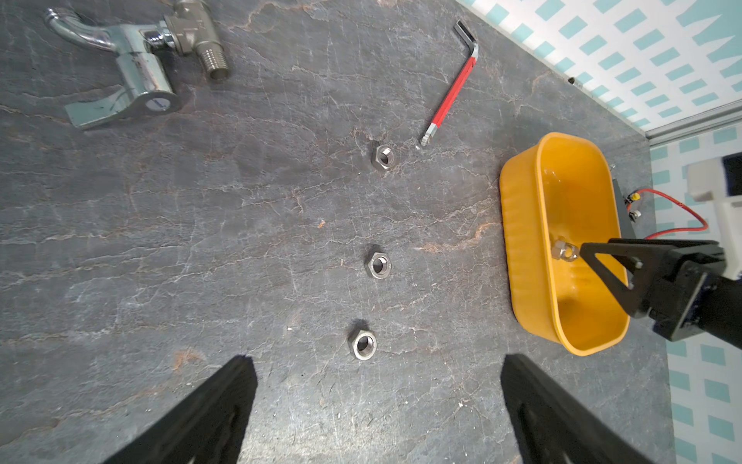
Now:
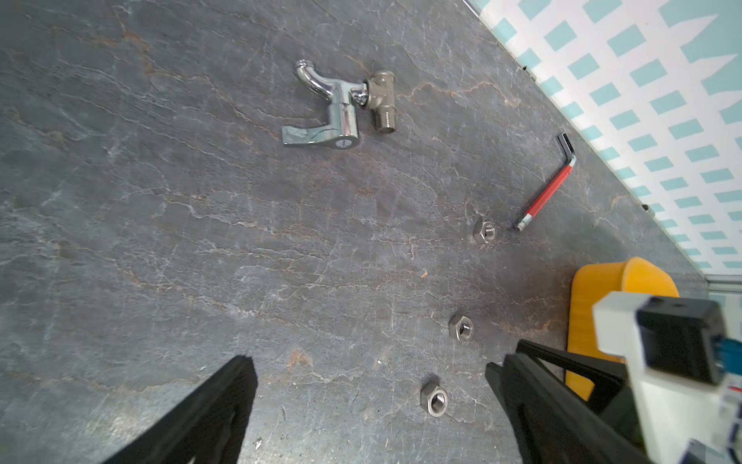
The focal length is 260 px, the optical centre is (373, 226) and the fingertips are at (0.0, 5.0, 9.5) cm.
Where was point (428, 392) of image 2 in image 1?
[353, 339]
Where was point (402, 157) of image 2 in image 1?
[257, 101]
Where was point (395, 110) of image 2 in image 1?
[221, 46]
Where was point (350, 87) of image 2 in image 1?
[138, 30]
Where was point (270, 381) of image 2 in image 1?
[156, 392]
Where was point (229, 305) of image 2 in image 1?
[70, 333]
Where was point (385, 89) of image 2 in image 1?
[194, 21]
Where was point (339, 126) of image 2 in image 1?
[138, 83]
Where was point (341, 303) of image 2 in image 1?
[223, 285]
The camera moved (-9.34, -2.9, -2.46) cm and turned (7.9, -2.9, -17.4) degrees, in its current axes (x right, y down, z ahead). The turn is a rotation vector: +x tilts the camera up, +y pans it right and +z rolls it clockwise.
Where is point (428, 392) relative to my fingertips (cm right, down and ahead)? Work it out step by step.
Match in image 1: (353, 339)
Lens distortion: small
Corrected for the turn = (353, 339) rotated by (-7.9, 2.9, 17.4) degrees = (324, 373)
Disparity in x = 324 − 428 = -104 px
Pixels from centre = 324 − 373 = -49 px
Depth = (focal length × move right − pixels from centre × move ahead) / disparity = (260 × (-9.34) − (-49) × (-2.46)) / (-104) = (-2428.4 − 120.54) / (-104) = -2548.94 / (-104) = 24.5 cm
Right of the camera ≈ 5.2 cm
Down from the camera ≈ 14.7 cm
From the fingertips = (right, down, depth) − fingertips = (5.2, 14.7, 24.5) − (0.0, 5.0, 9.5) = (5.2, 9.7, 15.0) cm
Would closing now pinch that exact spot? no
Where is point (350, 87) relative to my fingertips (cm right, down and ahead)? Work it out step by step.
Match in image 1: (138, 30)
Lens distortion: small
Corrected for the turn = (138, 30) rotated by (-7.9, 2.9, 17.4) degrees = (236, 37)
Disparity in x = 236 − 350 = -114 px
Pixels from centre = 236 − 373 = -137 px
Depth = (focal length × move right − pixels from centre × move ahead) / disparity = (260 × (-9.34) − (-137) × (-2.46)) / (-114) = (-2428.4 − 337.02) / (-114) = -2765.42 / (-114) = 24.3 cm
Right of the camera ≈ -2.2 cm
Down from the camera ≈ -12.1 cm
From the fingertips = (right, down, depth) − fingertips = (-2.2, -12.1, 24.3) − (0.0, 5.0, 9.5) = (-2.2, -17.1, 14.8) cm
Would closing now pinch that exact spot? no
